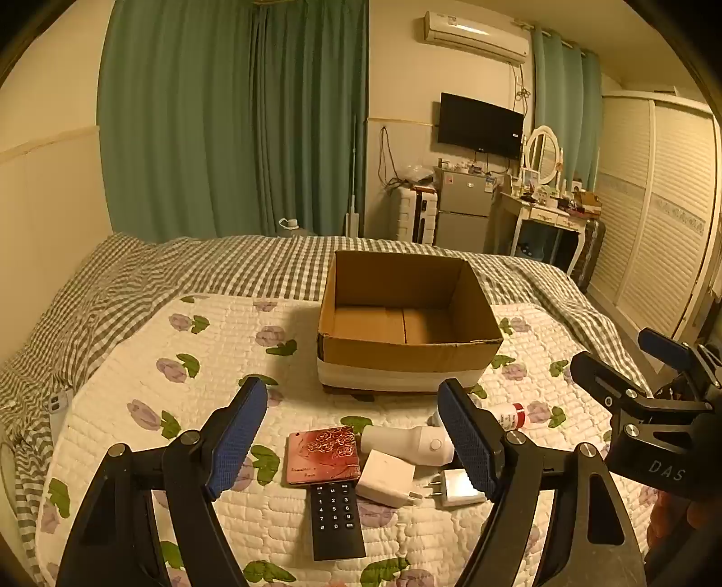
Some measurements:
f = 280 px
How far apart are the small white plug @ (458, 488) and the pink card case @ (323, 456) in real space, point to point?
Answer: Approx. 14.3 cm
What's the depth of the point at (328, 199) in this frame?
Answer: Approx. 223.7 cm
Is the white square charger @ (386, 479) further away from the camera than the checked bedspread @ (136, 280)? (yes/no)
Answer: No
How far is the small white plug @ (458, 488) from where the picture was taken?
Answer: Approx. 22.3 cm
How far from the black remote @ (336, 519) is the red cap @ (520, 416)?
Answer: Approx. 25.3 cm
Is the black remote @ (336, 519) more in the foreground than the pink card case @ (323, 456)? (yes/no)
Answer: Yes
